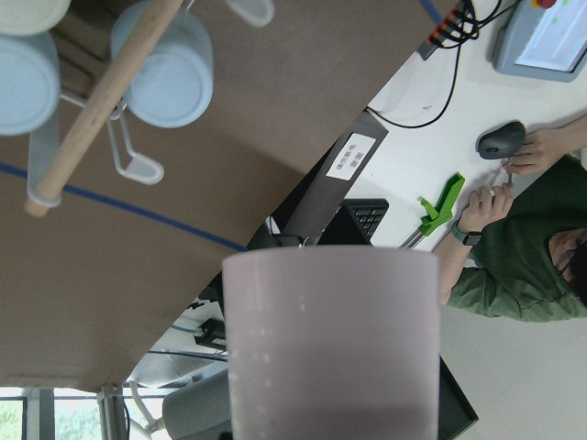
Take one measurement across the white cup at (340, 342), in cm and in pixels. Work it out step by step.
Physical size ≈ 6.2 cm
Endpoints: (227, 342), (438, 342)
Apparent size = 438 − 227 = 211 px
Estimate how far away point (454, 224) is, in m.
1.022
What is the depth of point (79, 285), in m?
0.566
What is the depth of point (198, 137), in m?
0.483
